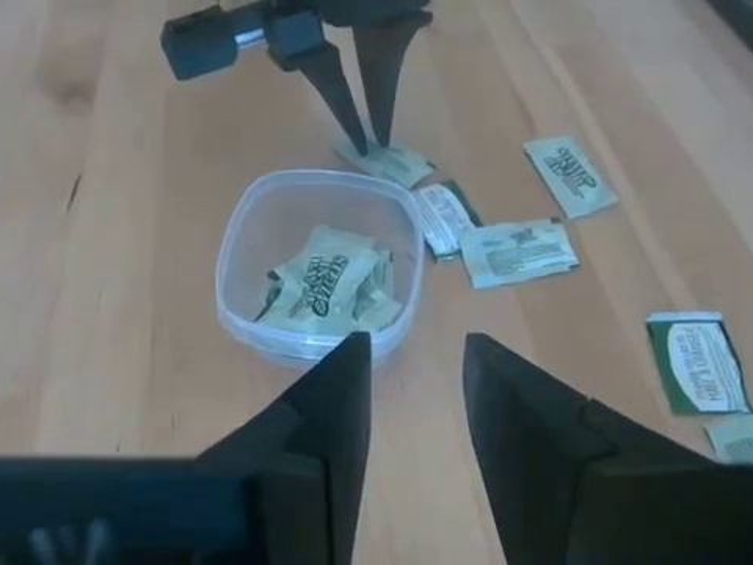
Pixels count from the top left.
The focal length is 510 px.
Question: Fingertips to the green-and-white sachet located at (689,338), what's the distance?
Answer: 8.1 in

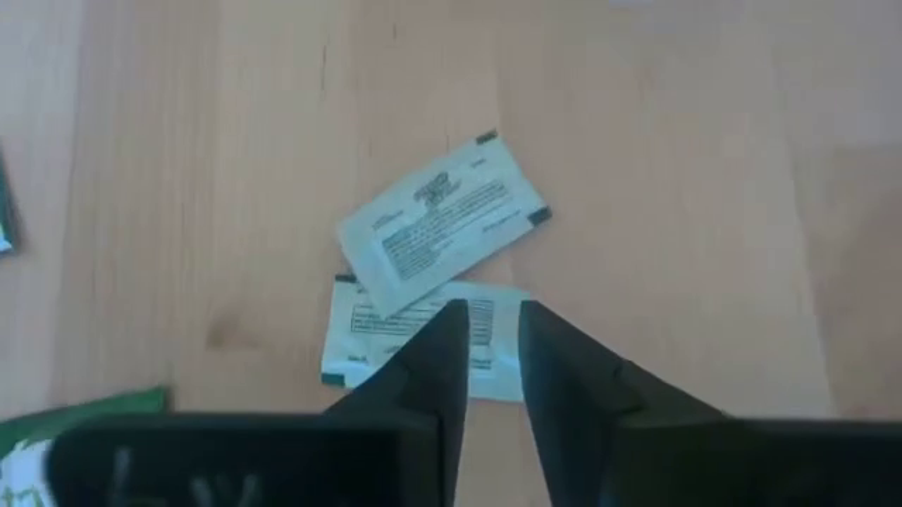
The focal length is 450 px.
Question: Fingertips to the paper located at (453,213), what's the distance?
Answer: 1.9 in

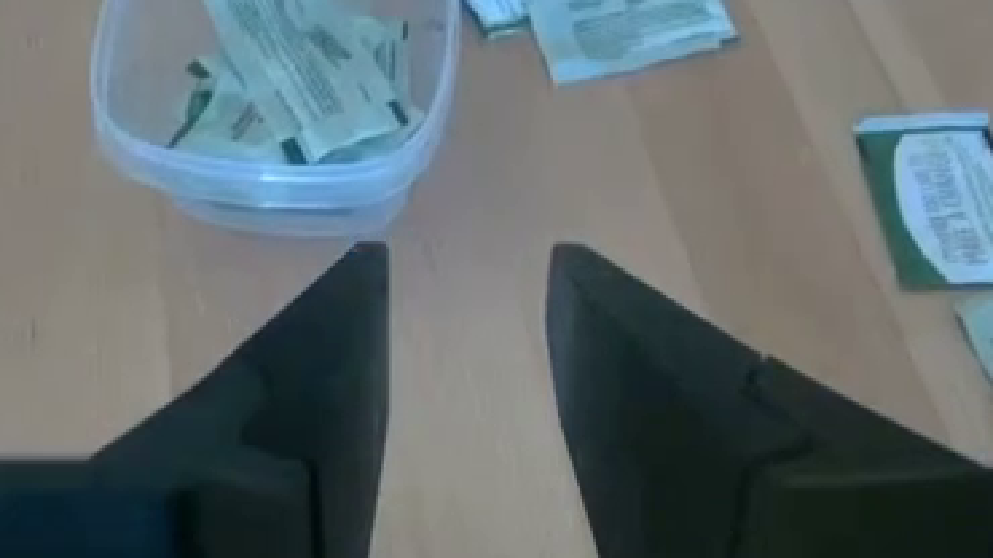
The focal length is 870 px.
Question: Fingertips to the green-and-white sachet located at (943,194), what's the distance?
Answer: 7.7 in

